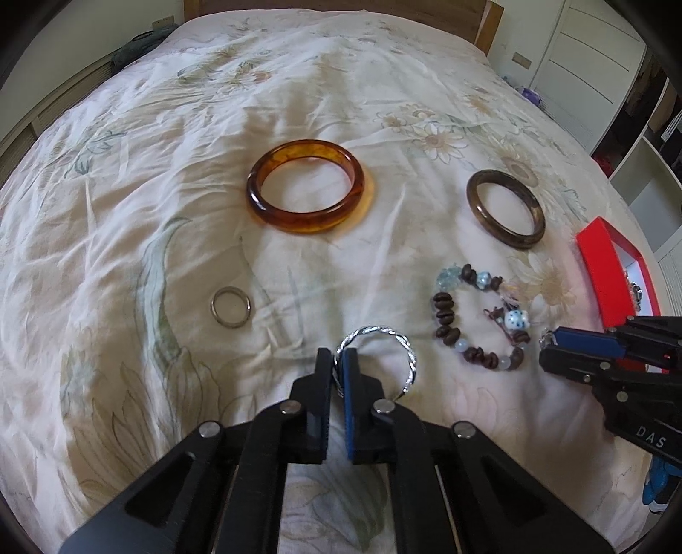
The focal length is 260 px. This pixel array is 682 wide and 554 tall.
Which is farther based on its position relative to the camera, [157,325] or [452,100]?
[452,100]

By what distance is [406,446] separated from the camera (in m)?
0.063

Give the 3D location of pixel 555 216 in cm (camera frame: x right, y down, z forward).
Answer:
(23.0, -7.4, 19.8)

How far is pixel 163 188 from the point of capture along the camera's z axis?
0.128 meters

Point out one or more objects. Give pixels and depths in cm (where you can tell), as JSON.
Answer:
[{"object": "twisted silver bracelet", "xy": [394, 346]}, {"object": "round orange-brown see-through bangle", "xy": [305, 186]}, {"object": "cream flowery blanket", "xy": [178, 140], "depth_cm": 16.4}]

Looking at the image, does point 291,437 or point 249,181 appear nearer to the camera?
point 291,437

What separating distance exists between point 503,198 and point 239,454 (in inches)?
9.48

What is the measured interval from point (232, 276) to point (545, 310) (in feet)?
0.673

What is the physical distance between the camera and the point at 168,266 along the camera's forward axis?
110mm

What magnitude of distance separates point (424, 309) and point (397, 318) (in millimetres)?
17

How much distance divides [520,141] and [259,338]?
42.1 centimetres

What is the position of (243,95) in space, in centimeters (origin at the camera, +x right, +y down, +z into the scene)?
(-10.1, -20.5, 21.2)

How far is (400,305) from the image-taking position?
13.4 centimetres

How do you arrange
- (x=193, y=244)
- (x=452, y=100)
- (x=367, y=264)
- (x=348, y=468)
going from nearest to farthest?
(x=348, y=468)
(x=193, y=244)
(x=367, y=264)
(x=452, y=100)

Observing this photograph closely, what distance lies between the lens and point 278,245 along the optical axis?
0.473 ft

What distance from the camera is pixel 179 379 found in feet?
0.318

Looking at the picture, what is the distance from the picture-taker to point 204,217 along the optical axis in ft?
0.415

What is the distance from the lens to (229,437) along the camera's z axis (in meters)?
0.064
